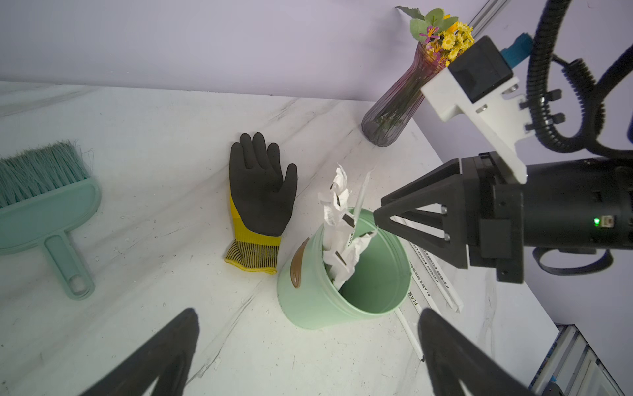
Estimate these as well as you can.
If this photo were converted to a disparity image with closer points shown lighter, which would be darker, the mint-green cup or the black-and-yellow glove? the black-and-yellow glove
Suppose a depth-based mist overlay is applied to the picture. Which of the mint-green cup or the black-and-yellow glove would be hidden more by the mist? the black-and-yellow glove
